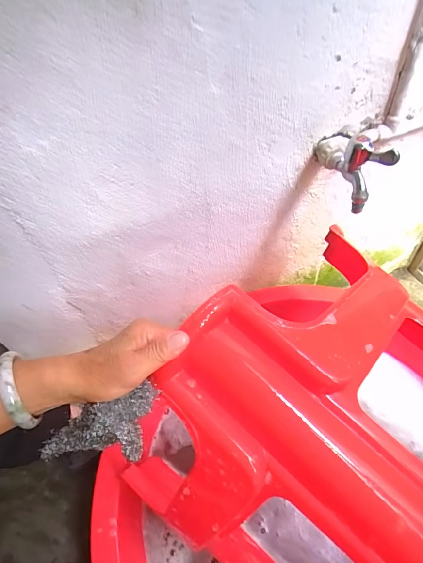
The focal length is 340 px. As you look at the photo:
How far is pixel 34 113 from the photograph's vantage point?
0.327 metres

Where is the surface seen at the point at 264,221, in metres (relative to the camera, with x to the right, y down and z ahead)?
(0.088, -0.099, 0.572)

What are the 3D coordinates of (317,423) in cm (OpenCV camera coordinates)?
(9.7, 13.0, 31.5)

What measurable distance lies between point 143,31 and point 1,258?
0.322 m

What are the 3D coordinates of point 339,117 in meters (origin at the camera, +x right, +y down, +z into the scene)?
(0.171, -0.219, 0.461)

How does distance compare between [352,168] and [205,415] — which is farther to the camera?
[352,168]

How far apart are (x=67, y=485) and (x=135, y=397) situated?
1.749 ft

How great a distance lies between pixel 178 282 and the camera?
24.57 inches

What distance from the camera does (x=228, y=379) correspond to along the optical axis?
1.096 feet

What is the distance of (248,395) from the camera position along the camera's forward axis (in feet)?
1.074

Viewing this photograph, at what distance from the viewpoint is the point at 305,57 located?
380 mm

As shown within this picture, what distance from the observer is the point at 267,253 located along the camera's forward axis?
2.139ft

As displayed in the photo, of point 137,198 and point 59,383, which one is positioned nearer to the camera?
point 59,383

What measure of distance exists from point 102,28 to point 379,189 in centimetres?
49.5

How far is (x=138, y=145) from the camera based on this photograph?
392 millimetres

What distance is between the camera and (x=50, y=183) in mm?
394

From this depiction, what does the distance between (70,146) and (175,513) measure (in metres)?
0.431

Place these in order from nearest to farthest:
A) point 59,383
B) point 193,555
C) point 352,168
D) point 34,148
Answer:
point 59,383, point 34,148, point 352,168, point 193,555

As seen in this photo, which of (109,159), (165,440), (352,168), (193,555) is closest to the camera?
(109,159)

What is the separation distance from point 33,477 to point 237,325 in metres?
0.629

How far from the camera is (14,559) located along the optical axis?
598mm

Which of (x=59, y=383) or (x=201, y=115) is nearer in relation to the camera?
(x=59, y=383)

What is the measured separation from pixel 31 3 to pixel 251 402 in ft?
1.170
